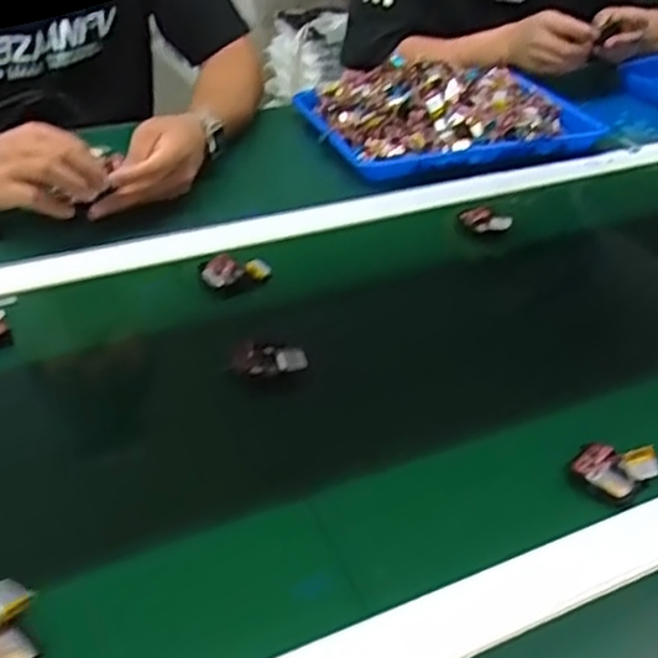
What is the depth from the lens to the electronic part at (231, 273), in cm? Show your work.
Edges: (200, 278), (270, 266)
Real size across the view ≈ 6.1 cm
Size in pixels = √((270 - 200)² + (278 - 266)²) = 71 px
Focal length ≈ 790 px
Distance from the camera = focal length × real size / size in pixels = 790 × 6.1 / 71 = 67.9 cm
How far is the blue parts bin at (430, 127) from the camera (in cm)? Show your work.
Edges: (293, 100), (606, 133)
Real size across the view ≈ 38.3 cm
Size in pixels = √((606 - 293)² + (133 - 100)²) = 315 px
Distance from the camera = focal length × real size / size in pixels = 790 × 38.3 / 315 = 96.1 cm
